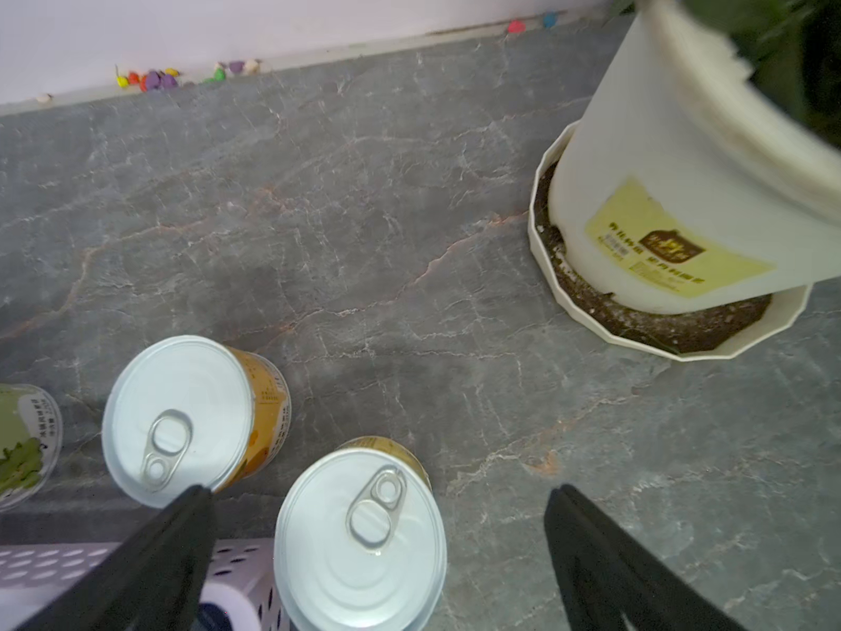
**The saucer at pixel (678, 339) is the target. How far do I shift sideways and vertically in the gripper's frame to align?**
right 182 mm, down 25 mm

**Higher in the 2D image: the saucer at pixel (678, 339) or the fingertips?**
the saucer at pixel (678, 339)

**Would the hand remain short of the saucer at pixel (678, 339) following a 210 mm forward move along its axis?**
no

